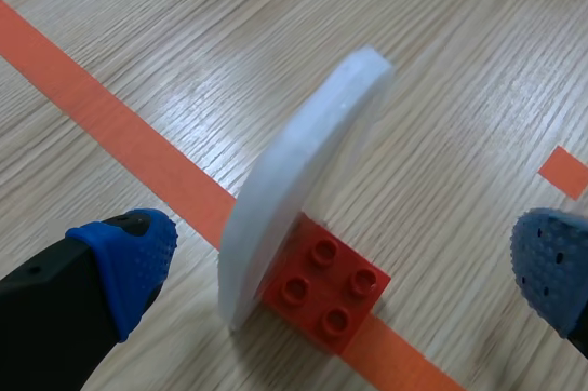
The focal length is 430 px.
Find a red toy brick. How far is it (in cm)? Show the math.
Pixel: (329, 286)
Edge pixels: (291, 325), (348, 248)
Span in the image = √((348 - 291)² + (325 - 248)²) = 96 px
True span ≈ 3.2 cm
Depth = focal length × true span / span in the image = 430 × 3.2 / 96 = 14.3 cm
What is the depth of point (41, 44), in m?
0.195
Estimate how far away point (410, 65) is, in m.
0.204
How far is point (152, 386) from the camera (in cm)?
14.6
